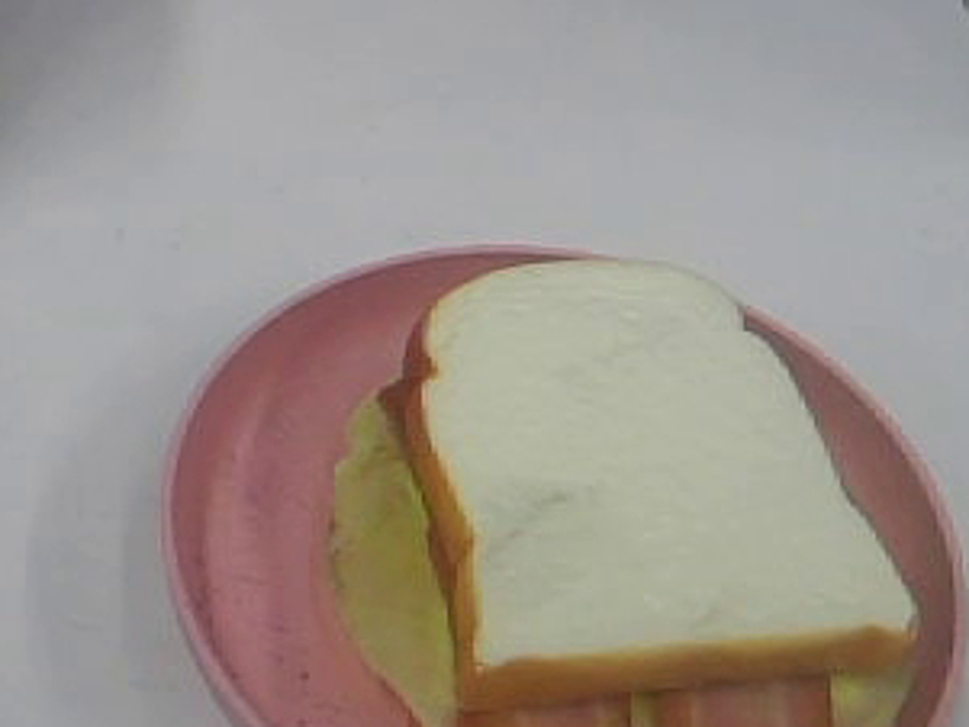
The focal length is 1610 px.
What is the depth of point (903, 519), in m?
0.43
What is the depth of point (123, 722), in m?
0.41
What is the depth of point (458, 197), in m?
0.55
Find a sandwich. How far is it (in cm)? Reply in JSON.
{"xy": [616, 583], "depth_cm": 37.9}
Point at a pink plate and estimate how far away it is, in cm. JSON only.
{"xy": [259, 442], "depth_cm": 45.4}
